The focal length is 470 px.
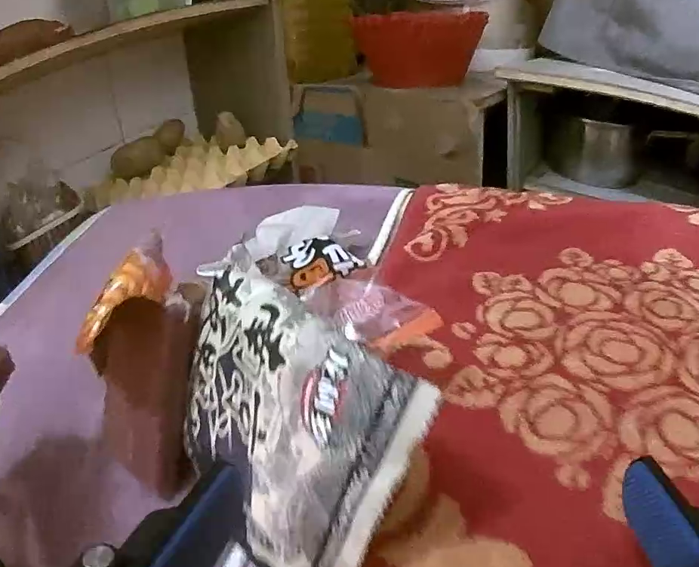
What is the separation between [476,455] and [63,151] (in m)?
0.812

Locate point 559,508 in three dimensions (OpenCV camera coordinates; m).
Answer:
(0.075, 0.083, 0.144)

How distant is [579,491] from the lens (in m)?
0.148

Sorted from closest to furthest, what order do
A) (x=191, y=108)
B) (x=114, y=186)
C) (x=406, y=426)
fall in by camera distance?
(x=406, y=426) → (x=114, y=186) → (x=191, y=108)

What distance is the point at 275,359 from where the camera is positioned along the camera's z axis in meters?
0.137

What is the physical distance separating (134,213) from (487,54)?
2.239ft

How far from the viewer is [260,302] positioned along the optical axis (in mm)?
151

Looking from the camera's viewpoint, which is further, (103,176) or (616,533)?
(103,176)

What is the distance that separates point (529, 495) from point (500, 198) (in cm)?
24.2

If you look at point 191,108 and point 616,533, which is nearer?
point 616,533

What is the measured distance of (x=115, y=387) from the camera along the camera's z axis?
189mm

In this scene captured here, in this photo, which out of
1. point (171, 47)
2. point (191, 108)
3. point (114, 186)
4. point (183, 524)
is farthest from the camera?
point (191, 108)

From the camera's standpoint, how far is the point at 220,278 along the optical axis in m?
0.171

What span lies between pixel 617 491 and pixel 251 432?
0.452ft

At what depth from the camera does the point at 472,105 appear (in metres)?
0.564

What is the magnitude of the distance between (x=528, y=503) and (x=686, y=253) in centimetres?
23.4

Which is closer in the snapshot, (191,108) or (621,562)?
(621,562)

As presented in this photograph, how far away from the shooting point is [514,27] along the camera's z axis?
2.495 feet

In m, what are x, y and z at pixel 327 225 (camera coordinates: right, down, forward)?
(-0.014, -0.035, 0.278)

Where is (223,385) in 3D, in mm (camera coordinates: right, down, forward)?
(-45, 35, 157)

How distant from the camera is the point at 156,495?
0.178m

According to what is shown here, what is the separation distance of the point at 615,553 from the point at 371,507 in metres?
0.092

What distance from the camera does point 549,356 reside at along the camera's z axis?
0.693ft
